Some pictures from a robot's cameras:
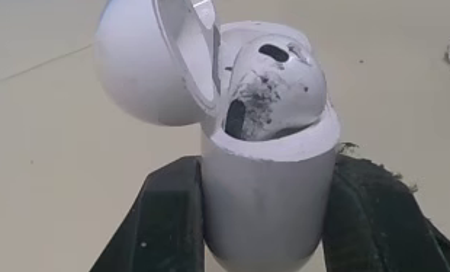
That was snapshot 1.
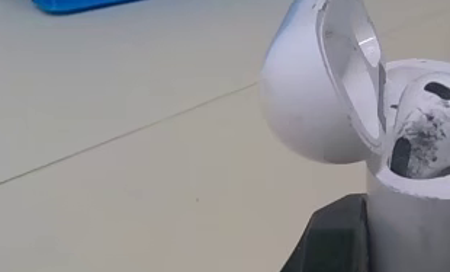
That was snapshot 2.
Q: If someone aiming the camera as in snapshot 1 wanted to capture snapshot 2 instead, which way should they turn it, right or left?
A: left
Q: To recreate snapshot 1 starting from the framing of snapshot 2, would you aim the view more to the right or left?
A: right
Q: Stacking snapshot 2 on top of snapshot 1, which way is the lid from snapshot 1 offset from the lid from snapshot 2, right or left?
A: left
